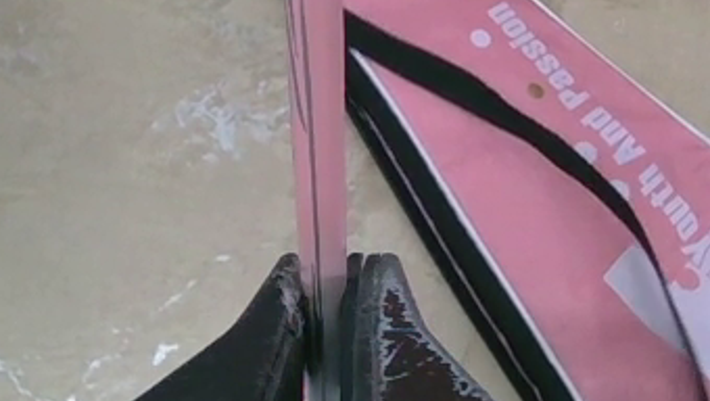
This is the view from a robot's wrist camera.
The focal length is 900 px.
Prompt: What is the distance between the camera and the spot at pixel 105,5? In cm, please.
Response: About 48 cm from the camera.

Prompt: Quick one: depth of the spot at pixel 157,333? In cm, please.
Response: Close to 43 cm.

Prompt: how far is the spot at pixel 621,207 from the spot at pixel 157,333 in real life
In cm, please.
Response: Around 23 cm.

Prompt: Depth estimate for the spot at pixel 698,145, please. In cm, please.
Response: Somewhere near 45 cm.

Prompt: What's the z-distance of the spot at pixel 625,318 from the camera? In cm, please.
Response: Roughly 40 cm from the viewpoint.

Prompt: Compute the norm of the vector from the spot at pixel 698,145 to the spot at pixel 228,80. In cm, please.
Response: Around 25 cm, point to point.

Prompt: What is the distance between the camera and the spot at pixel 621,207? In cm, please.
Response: Its depth is about 42 cm.

